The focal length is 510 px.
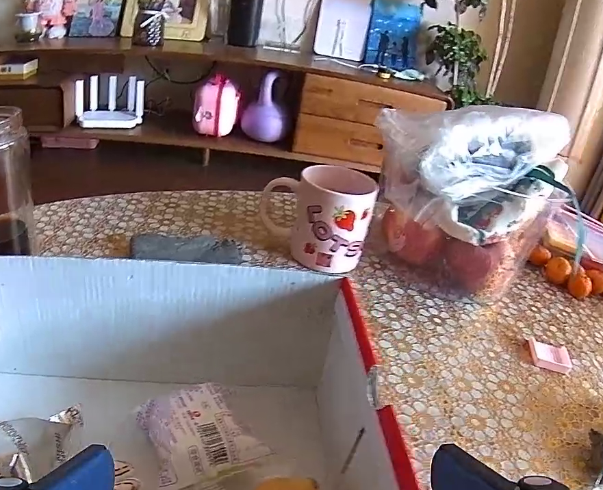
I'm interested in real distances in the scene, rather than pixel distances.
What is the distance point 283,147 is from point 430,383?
58.50 inches

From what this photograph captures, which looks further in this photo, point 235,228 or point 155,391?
point 235,228

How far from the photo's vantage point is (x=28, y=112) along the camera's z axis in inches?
66.08

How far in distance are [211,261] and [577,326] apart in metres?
0.438

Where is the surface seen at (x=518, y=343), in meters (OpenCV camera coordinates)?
(0.232, 0.097, 0.505)

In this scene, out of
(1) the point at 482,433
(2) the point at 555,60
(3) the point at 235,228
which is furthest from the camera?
(2) the point at 555,60

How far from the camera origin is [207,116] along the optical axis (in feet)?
5.735

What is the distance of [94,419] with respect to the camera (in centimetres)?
32.6

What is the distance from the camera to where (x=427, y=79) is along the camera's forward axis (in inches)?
74.58

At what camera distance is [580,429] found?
1.324 ft

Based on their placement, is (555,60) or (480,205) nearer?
(480,205)

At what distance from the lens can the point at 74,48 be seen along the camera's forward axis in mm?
1625

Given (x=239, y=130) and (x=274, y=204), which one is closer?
(x=274, y=204)

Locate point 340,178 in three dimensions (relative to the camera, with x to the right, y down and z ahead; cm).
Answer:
(4.3, -7.4, 56.9)

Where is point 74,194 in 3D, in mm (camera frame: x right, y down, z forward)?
(-770, -195, 1641)

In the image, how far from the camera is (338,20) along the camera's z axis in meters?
1.899

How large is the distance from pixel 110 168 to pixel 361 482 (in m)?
1.784

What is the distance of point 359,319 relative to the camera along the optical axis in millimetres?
306

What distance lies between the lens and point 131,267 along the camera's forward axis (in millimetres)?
319

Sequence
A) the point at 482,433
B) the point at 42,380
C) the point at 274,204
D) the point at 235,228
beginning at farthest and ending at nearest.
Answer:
the point at 274,204, the point at 235,228, the point at 482,433, the point at 42,380

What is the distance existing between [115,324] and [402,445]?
8.40 inches

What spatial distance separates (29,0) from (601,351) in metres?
2.160

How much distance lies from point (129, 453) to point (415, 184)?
382 millimetres
